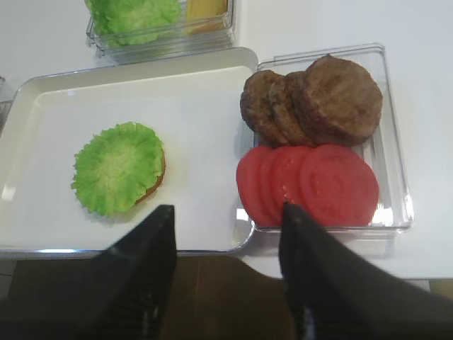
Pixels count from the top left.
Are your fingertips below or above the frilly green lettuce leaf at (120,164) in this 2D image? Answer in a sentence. The fingertips appear below the frilly green lettuce leaf at (120,164) in the 2D image.
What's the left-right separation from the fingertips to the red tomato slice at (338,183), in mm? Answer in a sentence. To line the gripper up with the red tomato slice at (338,183), it needs to move 105 millimeters to the right.
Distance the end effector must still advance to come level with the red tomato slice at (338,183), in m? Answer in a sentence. Looking down the gripper's axis, the fingertips are behind the red tomato slice at (338,183) by 0.189 meters.
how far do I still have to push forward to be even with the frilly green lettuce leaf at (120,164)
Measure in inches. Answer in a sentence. Looking down the gripper's axis, the fingertips are behind the frilly green lettuce leaf at (120,164) by 10.8 inches.
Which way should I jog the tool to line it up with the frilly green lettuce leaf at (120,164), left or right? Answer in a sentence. With respect to the fingers, the frilly green lettuce leaf at (120,164) is located on the left.
